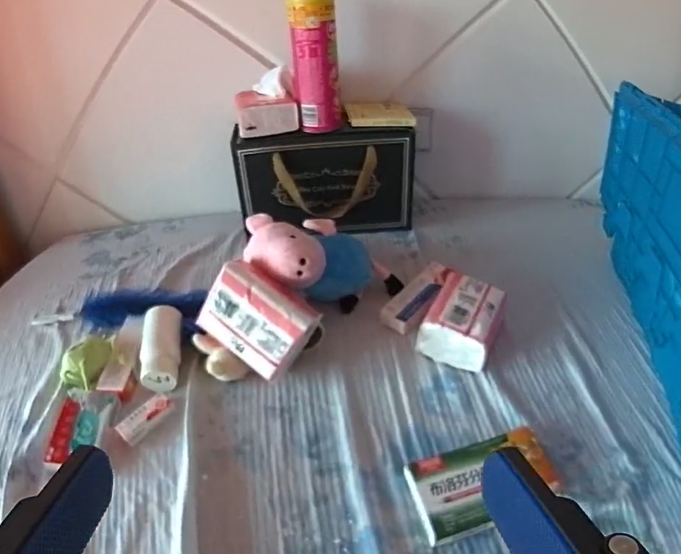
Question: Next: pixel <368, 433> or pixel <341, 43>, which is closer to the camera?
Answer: Pixel <368, 433>

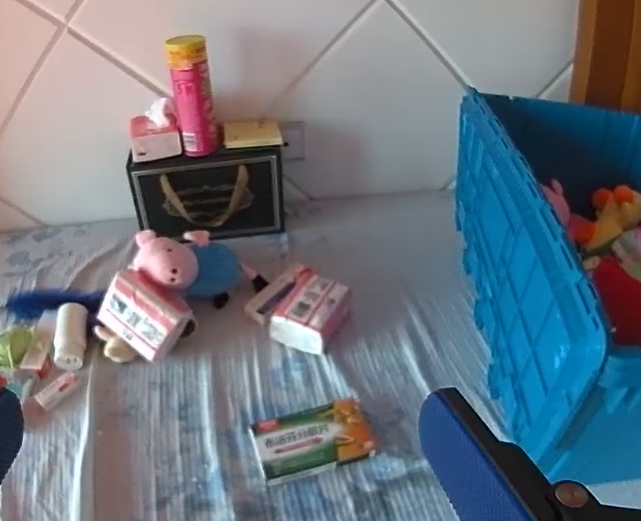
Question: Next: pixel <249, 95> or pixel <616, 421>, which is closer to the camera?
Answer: Pixel <616, 421>

